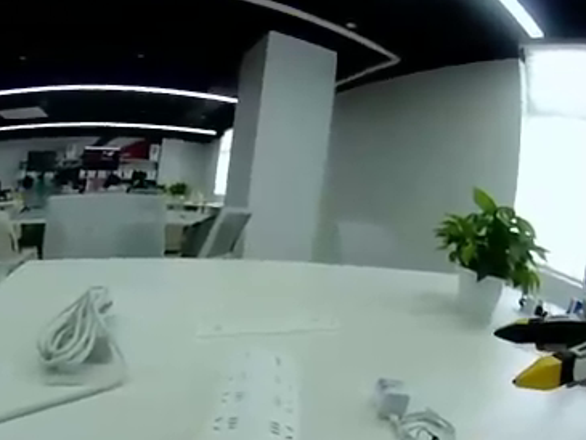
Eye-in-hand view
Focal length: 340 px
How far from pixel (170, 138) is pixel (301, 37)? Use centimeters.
327.9 cm
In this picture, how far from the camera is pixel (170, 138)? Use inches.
210.6 in
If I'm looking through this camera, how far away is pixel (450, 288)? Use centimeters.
122.8 cm
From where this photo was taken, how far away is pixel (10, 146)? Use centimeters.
434.4 cm
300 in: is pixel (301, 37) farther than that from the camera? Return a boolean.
false
